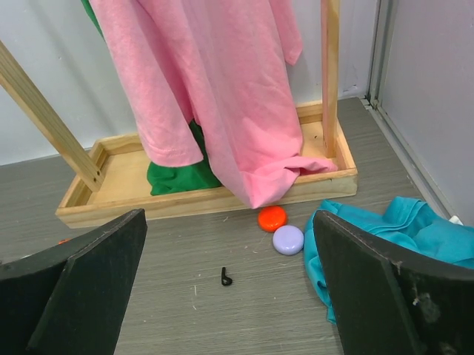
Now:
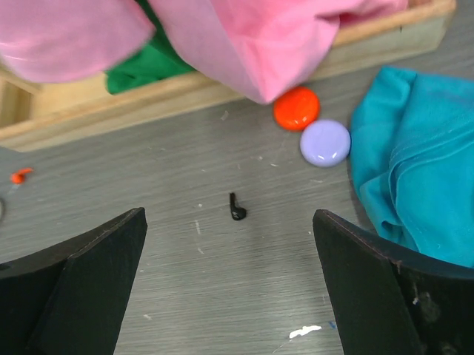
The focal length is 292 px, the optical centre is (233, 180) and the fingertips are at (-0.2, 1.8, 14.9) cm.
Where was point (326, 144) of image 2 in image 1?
[289, 239]
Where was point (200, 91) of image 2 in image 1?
[212, 200]
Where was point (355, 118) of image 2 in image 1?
[307, 225]
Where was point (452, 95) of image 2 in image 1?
[360, 216]
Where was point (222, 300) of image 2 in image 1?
[205, 346]
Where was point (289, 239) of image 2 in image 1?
[260, 302]
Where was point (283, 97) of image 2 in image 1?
[264, 209]
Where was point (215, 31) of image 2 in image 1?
[231, 163]
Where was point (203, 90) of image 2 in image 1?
[214, 200]
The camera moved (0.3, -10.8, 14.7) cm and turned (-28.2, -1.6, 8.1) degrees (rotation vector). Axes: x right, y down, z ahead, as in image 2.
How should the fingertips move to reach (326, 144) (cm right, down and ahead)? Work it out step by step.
In image 1: (289, 239)
Lens distortion: small
Corrected for the turn = (289, 239) rotated by (28.2, 1.6, -8.1) degrees = (297, 83)
Disparity in y = 83 - 144 = -61 px
Pixels from centre = 83 - 180 = -97 px
Depth = (focal length * move down - pixels from centre * move ahead) / disparity = (292 * (-10.8) - (-97) * 14.7) / (-61) = (-3153.6 - (-1425.9)) / (-61) = -1727.7 / (-61) = 28.3 cm
Right of the camera ~ 9.1 cm
Down from the camera ~ -3.6 cm
From the fingertips = (right, down, depth) - fingertips = (9.1, -3.6, 28.3) - (-0.2, 1.8, 14.9) = (9.3, -5.4, 13.4) cm
Between the fingers? no
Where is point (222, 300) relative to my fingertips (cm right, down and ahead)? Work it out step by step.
In image 1: (205, 346)
Lens distortion: small
Corrected for the turn = (205, 346) rotated by (28.2, 1.6, -8.1) degrees = (228, 189)
Disparity in y = 189 - 300 = -111 px
Pixels from centre = 189 - 180 = 9 px
Depth = (focal length * move down - pixels from centre * move ahead) / disparity = (292 * (-10.8) - 9 * 14.7) / (-111) = (-3153.6 - 132.3) / (-111) = -3285.9 / (-111) = 29.6 cm
Right of the camera = (x - centre x) * depth / focal length = (222 - 233) * 29.6 / 292 = -1.1 cm
Down from the camera = (y - centre y) * depth / focal length = (300 - 180) * 29.6 / 292 = 12.2 cm
From the fingertips = (right, down, depth) - fingertips = (-1.1, 12.2, 29.6) - (-0.2, 1.8, 14.9) = (-0.9, 10.4, 14.7) cm
Between the fingers? no
